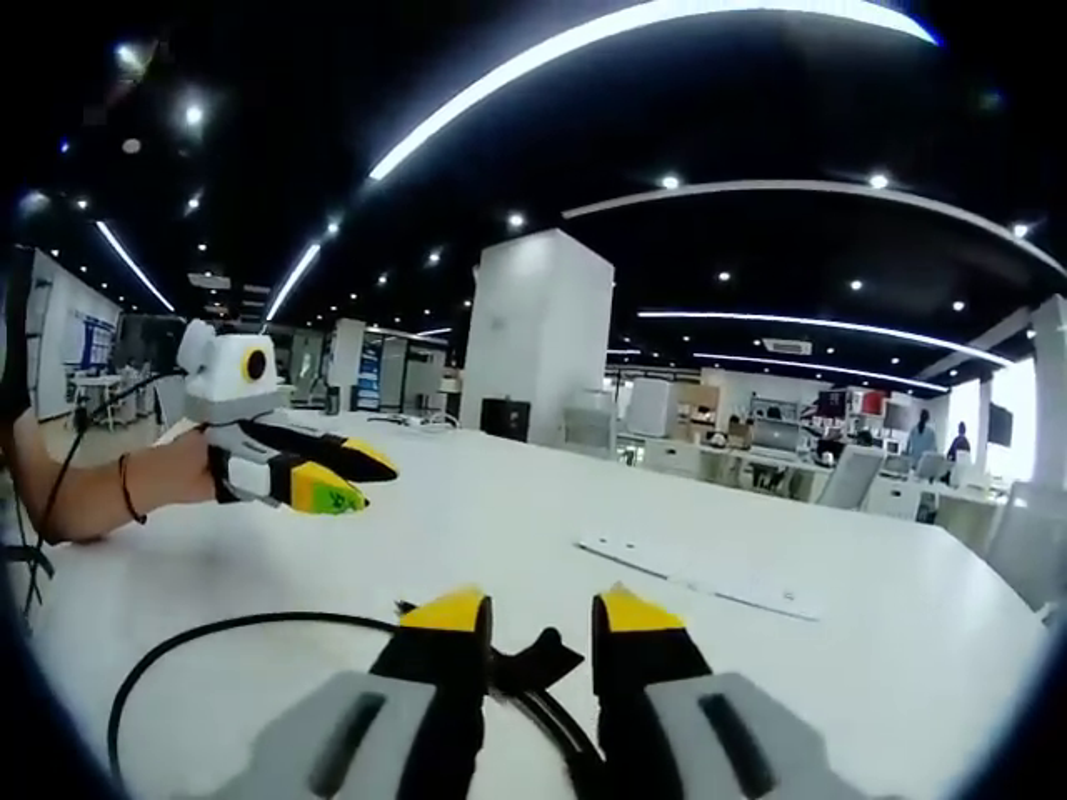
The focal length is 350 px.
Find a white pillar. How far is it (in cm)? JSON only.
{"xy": [542, 295], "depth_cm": 273.5}
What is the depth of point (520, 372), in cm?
283.2
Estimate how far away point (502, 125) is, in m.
1.70
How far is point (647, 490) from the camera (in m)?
0.72
